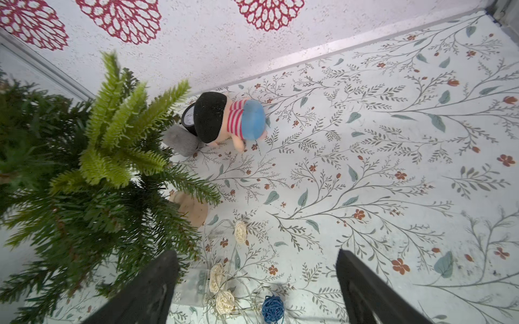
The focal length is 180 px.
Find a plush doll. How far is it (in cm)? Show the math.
Position in the image: (224, 119)
Edge pixels: (193, 115), (265, 129)
Size in the image = √((265 - 193)² + (129 - 115)²) = 73 px
Real size ≈ 16.7 cm
Depth = focal length · real size / size in the image = 180 · 16.7 / 73 = 41.2 cm
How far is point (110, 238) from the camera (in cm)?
18.3
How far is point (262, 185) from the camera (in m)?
0.38
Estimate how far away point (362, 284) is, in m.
0.07
